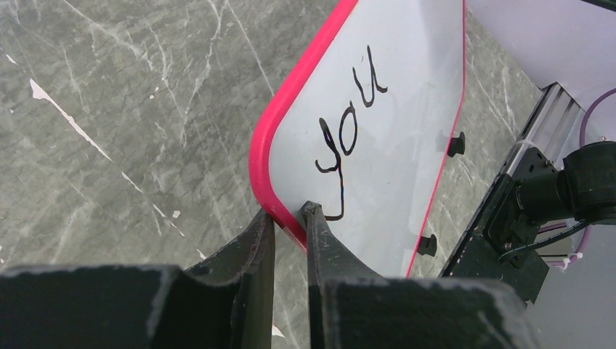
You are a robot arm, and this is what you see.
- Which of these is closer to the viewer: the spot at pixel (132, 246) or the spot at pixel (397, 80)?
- the spot at pixel (397, 80)
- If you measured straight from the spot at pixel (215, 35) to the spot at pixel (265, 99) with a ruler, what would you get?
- 9.5 cm
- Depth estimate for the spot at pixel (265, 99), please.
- 35.8 cm
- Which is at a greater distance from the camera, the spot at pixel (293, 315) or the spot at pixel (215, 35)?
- the spot at pixel (215, 35)
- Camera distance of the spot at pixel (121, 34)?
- 32.0 cm
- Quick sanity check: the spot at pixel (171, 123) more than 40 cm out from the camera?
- nope
